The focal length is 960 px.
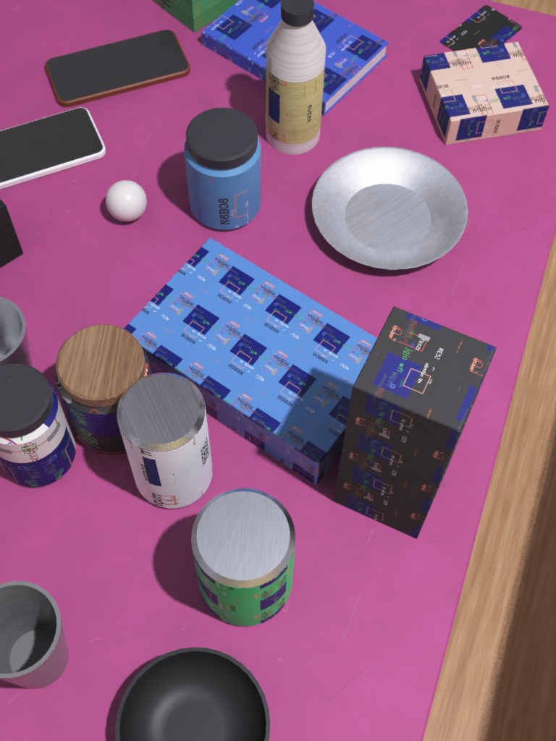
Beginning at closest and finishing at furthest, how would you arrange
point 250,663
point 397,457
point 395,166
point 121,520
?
1. point 397,457
2. point 250,663
3. point 121,520
4. point 395,166

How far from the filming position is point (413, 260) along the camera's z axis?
915mm

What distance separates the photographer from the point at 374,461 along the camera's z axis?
0.71 m

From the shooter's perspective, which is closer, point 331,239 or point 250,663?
point 250,663

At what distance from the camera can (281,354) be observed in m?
0.82

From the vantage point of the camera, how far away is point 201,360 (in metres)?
0.82

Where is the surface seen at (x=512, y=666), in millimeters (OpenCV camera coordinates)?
(335, 424, 1379)

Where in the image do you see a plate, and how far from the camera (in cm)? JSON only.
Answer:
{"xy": [389, 208], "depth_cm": 96.1}

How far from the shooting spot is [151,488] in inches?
30.30

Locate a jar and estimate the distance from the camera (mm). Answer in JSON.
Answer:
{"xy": [223, 168], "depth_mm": 869}

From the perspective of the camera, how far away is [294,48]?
0.89m

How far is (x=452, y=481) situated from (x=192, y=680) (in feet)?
0.89

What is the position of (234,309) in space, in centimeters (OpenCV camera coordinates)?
(-3.8, -5.4, 84.8)

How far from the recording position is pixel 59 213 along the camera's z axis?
95.8cm

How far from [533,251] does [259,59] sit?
0.36 metres

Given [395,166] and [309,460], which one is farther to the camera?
[395,166]

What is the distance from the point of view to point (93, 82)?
1035 millimetres

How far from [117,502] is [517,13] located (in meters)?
0.73

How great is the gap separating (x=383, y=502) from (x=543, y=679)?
0.75m
